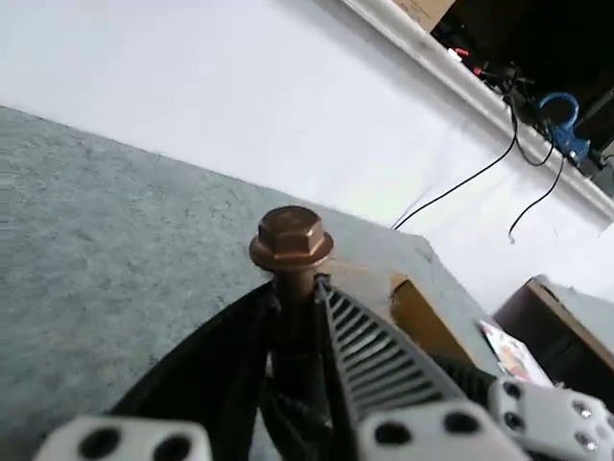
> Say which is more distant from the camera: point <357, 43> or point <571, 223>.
Checking point <357, 43> against point <571, 223>, the farther from the camera turns out to be point <571, 223>.
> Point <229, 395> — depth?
Point <229, 395> has a depth from the camera of 3.4 inches.
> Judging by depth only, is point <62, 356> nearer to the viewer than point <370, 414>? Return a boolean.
false
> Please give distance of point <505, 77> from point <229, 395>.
Going straight from point <505, 77> to point <229, 395> covers 26.6 inches.
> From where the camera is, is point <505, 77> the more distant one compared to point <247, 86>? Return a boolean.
true
